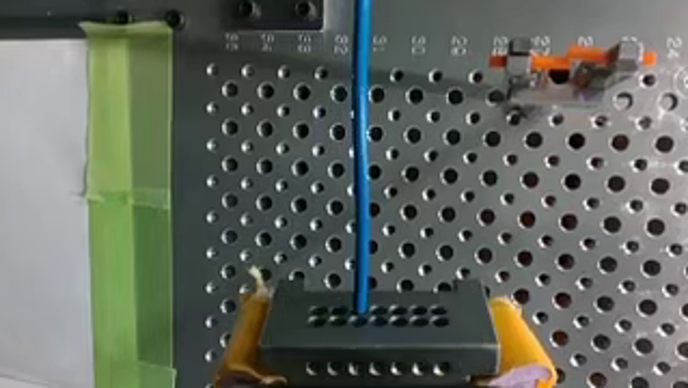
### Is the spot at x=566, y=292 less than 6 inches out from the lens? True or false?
false

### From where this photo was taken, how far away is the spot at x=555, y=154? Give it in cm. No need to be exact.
32 centimeters

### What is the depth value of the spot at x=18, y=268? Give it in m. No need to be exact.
0.39 meters

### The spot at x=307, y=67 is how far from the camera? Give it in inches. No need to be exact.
14 inches

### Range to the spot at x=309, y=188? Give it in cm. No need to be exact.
35 centimeters

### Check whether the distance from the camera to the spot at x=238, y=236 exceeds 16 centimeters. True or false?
true

